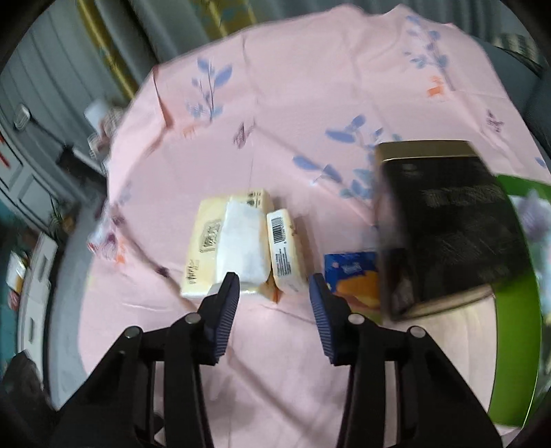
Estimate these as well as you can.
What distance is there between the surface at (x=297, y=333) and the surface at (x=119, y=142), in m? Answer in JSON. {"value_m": 0.674}
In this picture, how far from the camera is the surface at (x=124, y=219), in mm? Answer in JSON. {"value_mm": 361}
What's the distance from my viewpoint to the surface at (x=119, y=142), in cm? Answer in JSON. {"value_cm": 47.4}
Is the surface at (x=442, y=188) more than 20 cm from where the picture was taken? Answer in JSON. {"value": false}
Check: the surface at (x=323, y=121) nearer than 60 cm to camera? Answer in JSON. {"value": true}
